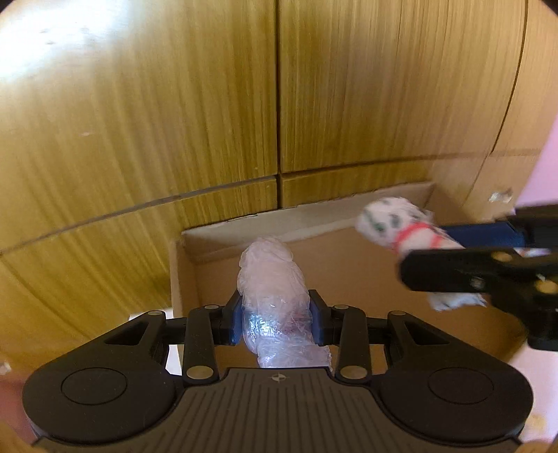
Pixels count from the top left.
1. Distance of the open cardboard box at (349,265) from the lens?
I'd estimate 25.5 cm.
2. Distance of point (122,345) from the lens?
I'd estimate 6.4 cm.
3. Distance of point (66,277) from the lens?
I'd estimate 20.6 cm.
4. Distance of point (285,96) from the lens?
I'd estimate 16.6 cm.
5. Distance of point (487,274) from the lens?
I'd estimate 7.4 cm.
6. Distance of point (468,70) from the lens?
I'd estimate 17.6 cm.
